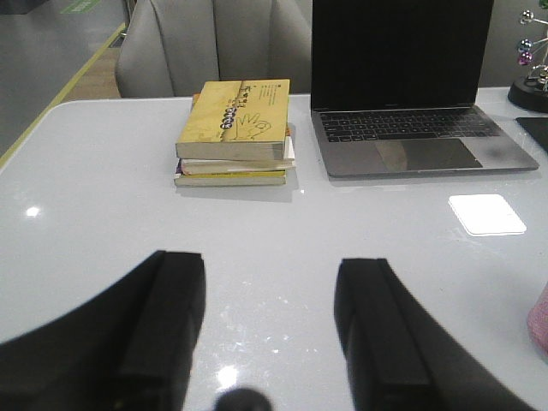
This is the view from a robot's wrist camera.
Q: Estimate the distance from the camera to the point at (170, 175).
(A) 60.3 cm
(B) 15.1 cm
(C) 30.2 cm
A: A
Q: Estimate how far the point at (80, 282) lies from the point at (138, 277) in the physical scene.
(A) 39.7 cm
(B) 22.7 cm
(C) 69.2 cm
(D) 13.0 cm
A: A
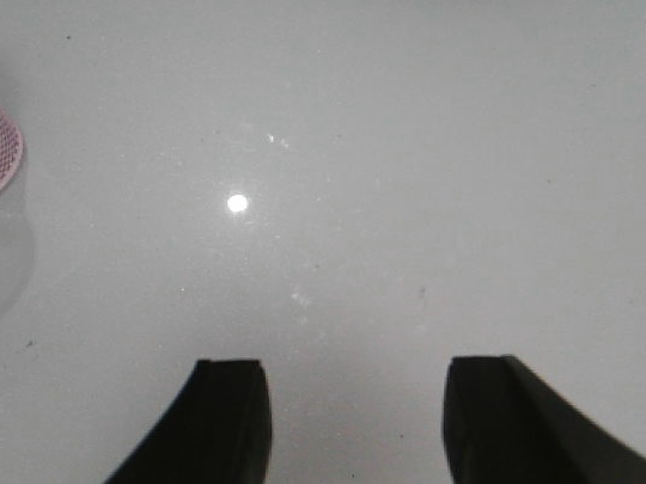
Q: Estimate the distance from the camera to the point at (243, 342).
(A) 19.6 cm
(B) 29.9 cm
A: B
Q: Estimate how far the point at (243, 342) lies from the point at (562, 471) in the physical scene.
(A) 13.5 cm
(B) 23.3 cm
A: B
